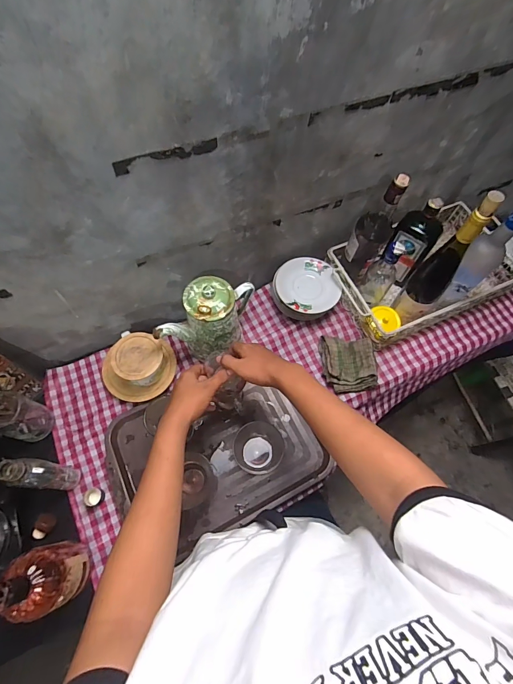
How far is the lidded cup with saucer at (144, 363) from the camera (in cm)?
73.1
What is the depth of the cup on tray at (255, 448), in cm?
70.4
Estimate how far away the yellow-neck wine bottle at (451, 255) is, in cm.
65.1
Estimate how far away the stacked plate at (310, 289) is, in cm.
81.1
